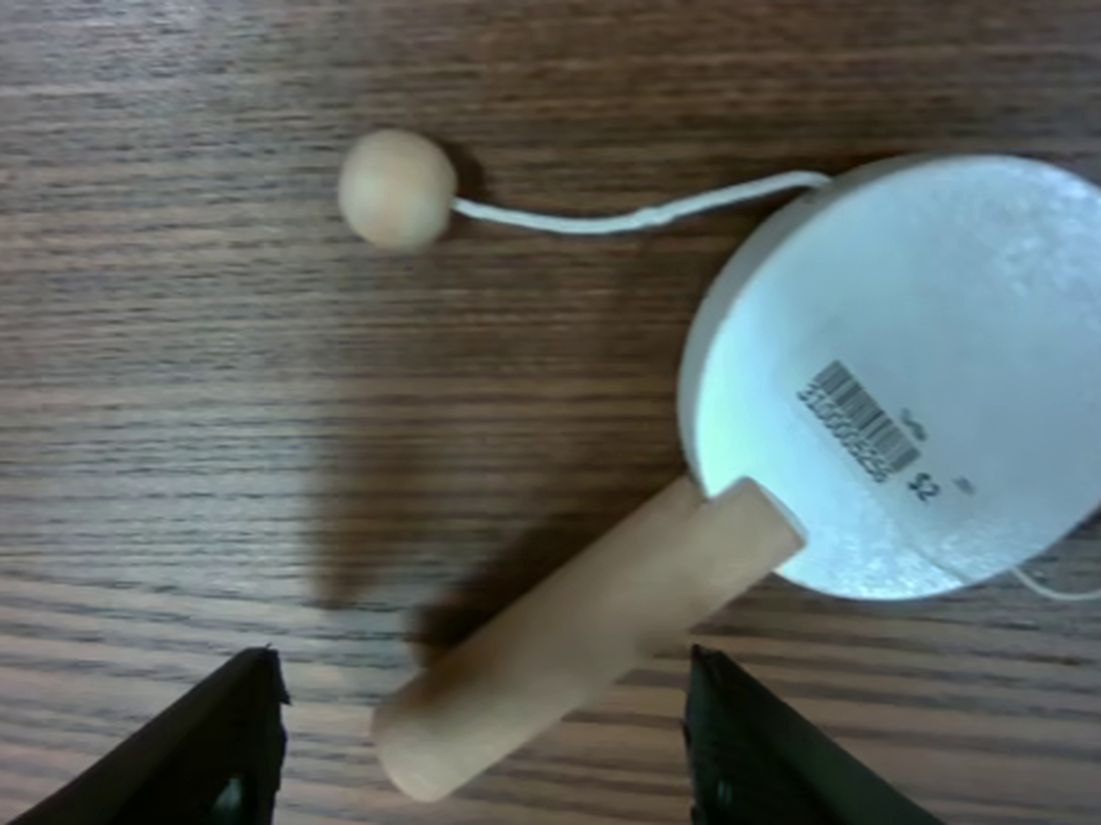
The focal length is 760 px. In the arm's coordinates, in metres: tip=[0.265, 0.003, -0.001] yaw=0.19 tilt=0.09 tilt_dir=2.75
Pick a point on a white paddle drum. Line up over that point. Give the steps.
White paddle drum: at (932, 355)
Going straight down, the gripper lands at: (480, 684)
Gap right in the picture ≈ 0.046 m
Gap up in the picture ≈ 0.045 m
Picture right, in the arm's axes = (cos(yaw), sin(yaw)) = (cos(0.19), sin(0.19)) = (0.982, 0.189)
Picture up, in the arm's axes = (-sin(yaw), cos(yaw)) = (-0.189, 0.982)
Move = gap right × picture right + gap up × picture up = 0.046 × (0.982, 0.189) + 0.045 × (-0.189, 0.982) = (0.037, 0.053) m
New position = tip + move = (0.265, 0.003) + (0.037, 0.053) = (0.302, 0.056) m
Distance to move = √(0.037² + 0.053²) = 0.065 m
Lined up before the move (within 0.02 m)? 0.065 ≥ 0.02, so no
